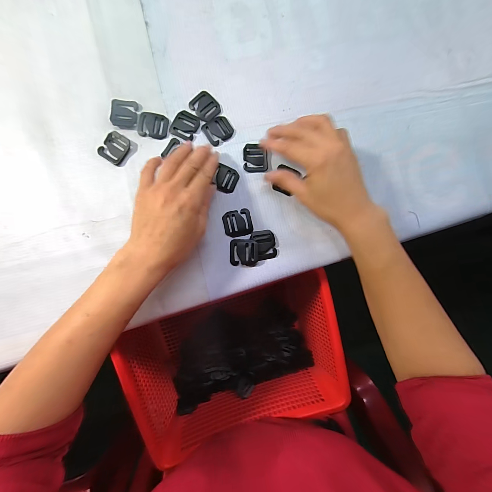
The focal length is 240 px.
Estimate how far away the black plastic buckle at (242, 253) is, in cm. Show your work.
Opposite edges: (229, 253), (258, 253)
True size ≈ 3.5 cm
Size in the image = 258 - 229 = 29 px
Distance = focal length × true size / size in the image = 240 × 3.5 / 29 = 29.0 cm
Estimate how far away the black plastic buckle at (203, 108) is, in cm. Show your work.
Opposite edges: (195, 96), (216, 117)
True size ≈ 3.8 cm
Size in the image = √((216 - 195)² + (117 - 96)²) = 30 px
Distance = focal length × true size / size in the image = 240 × 3.8 / 30 = 30.4 cm
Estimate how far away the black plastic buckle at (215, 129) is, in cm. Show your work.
Opposite edges: (206, 138), (229, 122)
True size ≈ 3.5 cm
Size in the image = √((229 - 206)² + (138 - 122)²) = 28 px
Distance = focal length × true size / size in the image = 240 × 3.5 / 28 = 30.0 cm
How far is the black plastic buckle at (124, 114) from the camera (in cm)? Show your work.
Opposite edges: (125, 100), (125, 129)
True size ≈ 3.6 cm
Size in the image = 129 - 100 = 29 px
Distance = focal length × true size / size in the image = 240 × 3.6 / 29 = 29.8 cm
